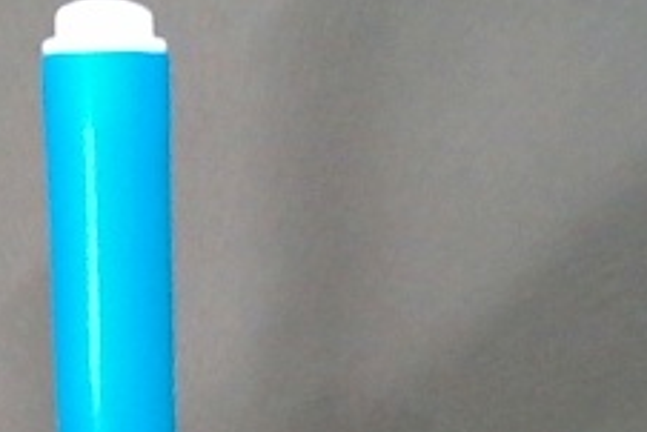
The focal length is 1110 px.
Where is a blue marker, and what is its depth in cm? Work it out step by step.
Pixel: (104, 58)
Edges: (59, 385), (174, 380)
Apparent span = √((174 − 59)² + (385 − 380)²) = 115 px
Physical span ≈ 1.4 cm
Distance from the camera = focal length × physical span / apparent span = 1110 × 1.4 / 115 = 13.5 cm
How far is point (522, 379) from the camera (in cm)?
20.7
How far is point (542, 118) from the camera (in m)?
0.198
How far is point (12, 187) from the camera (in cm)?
20.0
